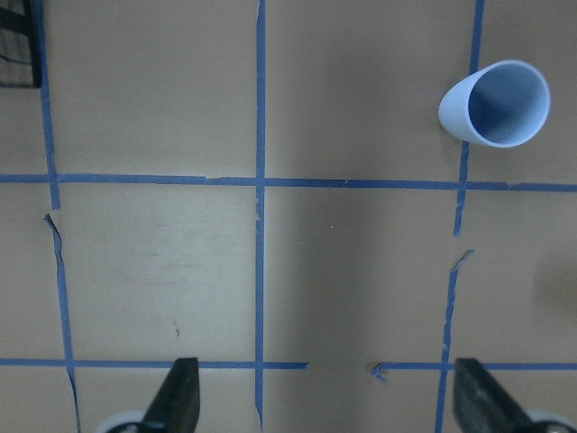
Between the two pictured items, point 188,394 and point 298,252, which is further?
point 298,252

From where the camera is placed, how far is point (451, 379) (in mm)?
547

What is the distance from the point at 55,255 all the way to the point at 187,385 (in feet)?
1.462

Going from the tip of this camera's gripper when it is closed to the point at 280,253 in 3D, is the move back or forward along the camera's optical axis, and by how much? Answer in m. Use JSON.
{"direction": "forward", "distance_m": 0.347}

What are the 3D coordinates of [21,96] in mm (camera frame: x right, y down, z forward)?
(-300, -136, 463)

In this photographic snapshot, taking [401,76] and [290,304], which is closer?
[401,76]

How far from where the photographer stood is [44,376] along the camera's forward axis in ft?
1.736

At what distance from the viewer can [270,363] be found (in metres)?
0.535

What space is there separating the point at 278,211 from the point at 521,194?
294 mm

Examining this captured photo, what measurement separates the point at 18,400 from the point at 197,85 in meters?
0.461

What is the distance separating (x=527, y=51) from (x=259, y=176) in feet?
1.104

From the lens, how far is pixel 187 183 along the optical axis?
1.600 feet

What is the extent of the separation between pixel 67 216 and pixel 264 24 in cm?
31.5

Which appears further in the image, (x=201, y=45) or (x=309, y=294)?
(x=309, y=294)

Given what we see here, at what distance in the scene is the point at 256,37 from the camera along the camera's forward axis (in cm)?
46.0

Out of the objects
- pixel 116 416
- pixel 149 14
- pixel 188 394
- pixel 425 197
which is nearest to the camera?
pixel 188 394

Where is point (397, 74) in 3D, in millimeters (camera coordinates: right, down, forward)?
(120, -162, 472)

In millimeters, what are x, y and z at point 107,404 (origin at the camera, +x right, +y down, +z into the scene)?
(-237, 241, 539)

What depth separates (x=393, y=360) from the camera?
21.21 inches

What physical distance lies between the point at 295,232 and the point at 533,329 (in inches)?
13.12

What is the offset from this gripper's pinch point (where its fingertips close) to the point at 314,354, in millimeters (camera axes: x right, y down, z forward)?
(17, 117, 374)

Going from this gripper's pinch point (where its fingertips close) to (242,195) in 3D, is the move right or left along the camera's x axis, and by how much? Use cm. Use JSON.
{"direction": "left", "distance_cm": 6.9}

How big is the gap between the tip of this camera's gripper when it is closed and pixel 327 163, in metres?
0.351

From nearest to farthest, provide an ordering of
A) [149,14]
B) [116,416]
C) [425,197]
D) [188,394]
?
[188,394] → [149,14] → [425,197] → [116,416]

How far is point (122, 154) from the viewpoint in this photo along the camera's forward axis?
18.86 inches

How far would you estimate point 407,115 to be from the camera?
18.94 inches

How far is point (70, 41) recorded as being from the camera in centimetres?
45.4
